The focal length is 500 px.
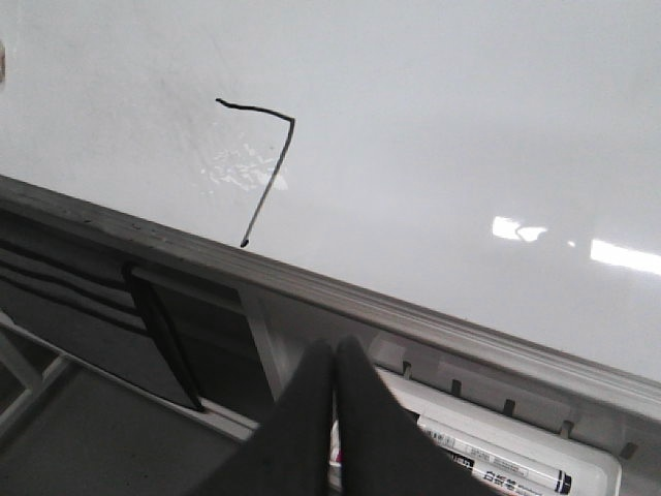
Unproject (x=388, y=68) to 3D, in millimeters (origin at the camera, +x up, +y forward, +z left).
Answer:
(96, 290, -31)

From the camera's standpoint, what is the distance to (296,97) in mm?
315

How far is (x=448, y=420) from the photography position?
40.3 cm

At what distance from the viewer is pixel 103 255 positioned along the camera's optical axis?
0.507 m

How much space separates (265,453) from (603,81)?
247 millimetres

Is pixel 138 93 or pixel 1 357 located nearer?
pixel 138 93

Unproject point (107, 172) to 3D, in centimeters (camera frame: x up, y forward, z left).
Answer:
(4.9, 38.3, 17.1)

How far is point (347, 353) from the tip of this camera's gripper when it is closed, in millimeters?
18

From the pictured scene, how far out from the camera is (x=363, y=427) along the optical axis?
7.7 cm

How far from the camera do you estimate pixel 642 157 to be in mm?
242

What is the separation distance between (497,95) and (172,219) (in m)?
0.230

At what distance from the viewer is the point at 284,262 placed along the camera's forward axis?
0.326m

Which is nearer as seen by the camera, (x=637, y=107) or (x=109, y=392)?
(x=637, y=107)

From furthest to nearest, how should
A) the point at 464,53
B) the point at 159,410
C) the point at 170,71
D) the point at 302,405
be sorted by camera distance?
the point at 159,410
the point at 170,71
the point at 464,53
the point at 302,405

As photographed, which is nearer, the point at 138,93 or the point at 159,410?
the point at 138,93

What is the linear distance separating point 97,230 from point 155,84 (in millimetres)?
118

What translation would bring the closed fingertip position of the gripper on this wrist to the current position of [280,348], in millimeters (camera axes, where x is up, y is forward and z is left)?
(-74, 365, 52)

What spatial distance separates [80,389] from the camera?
1273mm

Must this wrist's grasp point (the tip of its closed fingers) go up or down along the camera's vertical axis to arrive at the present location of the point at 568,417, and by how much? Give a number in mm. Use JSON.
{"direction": "down", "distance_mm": 94}

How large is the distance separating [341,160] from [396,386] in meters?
0.216

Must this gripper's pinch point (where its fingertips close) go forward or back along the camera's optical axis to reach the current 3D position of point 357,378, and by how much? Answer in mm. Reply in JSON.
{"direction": "back", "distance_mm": 26}

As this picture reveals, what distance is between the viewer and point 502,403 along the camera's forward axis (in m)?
0.380

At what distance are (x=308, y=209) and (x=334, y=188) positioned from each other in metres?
0.022

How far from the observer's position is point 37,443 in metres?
1.189

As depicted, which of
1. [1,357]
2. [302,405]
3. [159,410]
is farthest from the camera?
[159,410]

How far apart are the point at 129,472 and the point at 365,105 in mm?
1113

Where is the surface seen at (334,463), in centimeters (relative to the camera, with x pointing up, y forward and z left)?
(-4.0, 9.0, 0.0)
